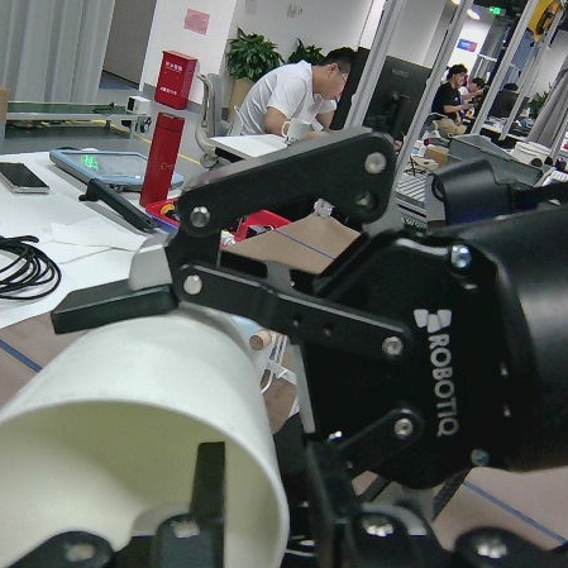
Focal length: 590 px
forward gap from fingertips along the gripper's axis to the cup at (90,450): 0.019 meters
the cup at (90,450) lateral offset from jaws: left 0.056 meters
